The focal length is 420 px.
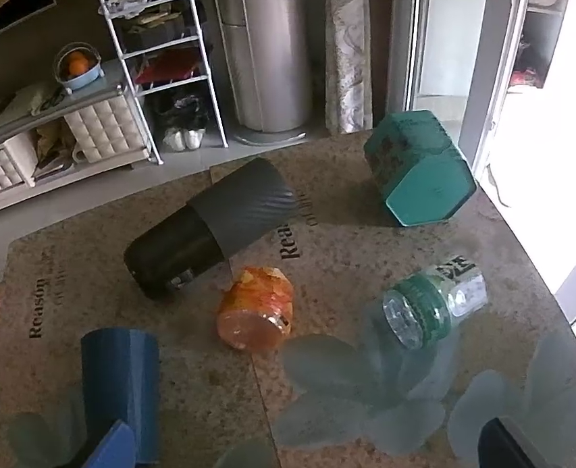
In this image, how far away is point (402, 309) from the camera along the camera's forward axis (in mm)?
338

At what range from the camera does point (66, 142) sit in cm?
175.1

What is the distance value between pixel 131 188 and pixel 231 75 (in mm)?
627

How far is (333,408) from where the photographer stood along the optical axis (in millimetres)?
333

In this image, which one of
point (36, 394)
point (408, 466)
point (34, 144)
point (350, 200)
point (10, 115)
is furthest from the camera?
point (34, 144)

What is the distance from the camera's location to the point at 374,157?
44.3 centimetres

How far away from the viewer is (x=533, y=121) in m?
1.722

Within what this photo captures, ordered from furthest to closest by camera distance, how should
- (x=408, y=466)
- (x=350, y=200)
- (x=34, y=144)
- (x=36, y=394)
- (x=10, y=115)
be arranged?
(x=34, y=144) > (x=10, y=115) > (x=350, y=200) > (x=36, y=394) > (x=408, y=466)

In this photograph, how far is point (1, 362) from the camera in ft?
1.297

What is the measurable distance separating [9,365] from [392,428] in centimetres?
43.0

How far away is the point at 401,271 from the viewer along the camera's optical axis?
1.364 ft

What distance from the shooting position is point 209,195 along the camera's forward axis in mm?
409

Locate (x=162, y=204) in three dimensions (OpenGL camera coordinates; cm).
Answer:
(-16.1, 4.1, -51.7)

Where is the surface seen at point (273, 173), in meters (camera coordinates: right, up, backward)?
(-0.015, 0.061, -0.420)

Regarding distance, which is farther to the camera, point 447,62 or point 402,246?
point 447,62

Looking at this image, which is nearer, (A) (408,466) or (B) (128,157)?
(A) (408,466)

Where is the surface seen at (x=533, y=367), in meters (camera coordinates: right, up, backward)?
(0.236, -0.120, -0.332)

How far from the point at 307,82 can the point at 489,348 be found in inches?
59.89

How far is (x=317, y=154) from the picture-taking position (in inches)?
21.43

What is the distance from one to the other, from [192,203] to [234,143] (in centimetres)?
143.3

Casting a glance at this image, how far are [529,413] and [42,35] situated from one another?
209.5cm

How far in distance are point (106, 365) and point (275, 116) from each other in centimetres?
152.7
